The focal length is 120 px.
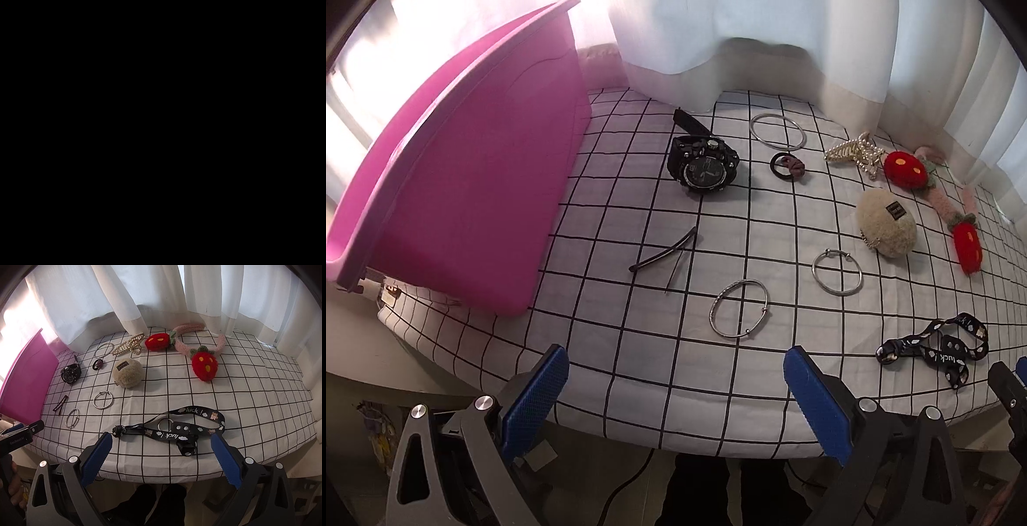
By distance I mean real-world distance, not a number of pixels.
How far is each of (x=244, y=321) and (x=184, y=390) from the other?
0.35m

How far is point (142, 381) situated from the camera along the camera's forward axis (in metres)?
0.27

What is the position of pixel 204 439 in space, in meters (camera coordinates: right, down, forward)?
(0.076, 0.068, 0.202)

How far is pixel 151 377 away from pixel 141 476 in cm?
20.4

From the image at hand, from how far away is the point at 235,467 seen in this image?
6.3 centimetres

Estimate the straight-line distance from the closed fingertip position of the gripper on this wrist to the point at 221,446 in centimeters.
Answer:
6.3

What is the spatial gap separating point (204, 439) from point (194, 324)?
329 millimetres

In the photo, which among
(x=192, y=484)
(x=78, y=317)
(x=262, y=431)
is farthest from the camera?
(x=192, y=484)

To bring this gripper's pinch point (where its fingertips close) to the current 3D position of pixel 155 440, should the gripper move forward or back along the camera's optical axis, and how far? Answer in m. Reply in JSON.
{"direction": "forward", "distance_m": 0.082}

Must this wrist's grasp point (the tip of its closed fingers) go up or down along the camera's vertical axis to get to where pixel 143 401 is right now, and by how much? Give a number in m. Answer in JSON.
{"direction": "up", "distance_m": 0.038}

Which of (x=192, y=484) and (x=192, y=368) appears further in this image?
(x=192, y=484)

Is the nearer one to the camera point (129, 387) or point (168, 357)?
point (129, 387)

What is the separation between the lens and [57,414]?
263mm

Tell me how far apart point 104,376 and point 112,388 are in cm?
5.3

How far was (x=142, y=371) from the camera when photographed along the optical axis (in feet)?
0.82

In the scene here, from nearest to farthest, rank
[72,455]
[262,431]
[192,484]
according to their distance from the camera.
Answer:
[262,431] → [72,455] → [192,484]

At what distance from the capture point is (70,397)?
0.28m

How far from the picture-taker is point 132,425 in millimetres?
224

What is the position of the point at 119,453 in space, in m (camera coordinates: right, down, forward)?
(-0.078, 0.097, 0.206)

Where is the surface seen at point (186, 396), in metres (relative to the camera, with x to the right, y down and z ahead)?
(0.048, -0.010, 0.242)

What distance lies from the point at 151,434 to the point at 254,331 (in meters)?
0.48

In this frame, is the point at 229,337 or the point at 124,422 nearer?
the point at 124,422

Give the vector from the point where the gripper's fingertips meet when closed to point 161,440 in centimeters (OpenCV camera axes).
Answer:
(-0.2, 3.0, 7.6)

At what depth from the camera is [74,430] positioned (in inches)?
9.27

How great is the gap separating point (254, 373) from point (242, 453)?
20.1 cm

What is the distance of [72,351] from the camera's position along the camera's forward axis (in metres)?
0.39

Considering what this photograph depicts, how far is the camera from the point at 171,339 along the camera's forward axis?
27.6 cm
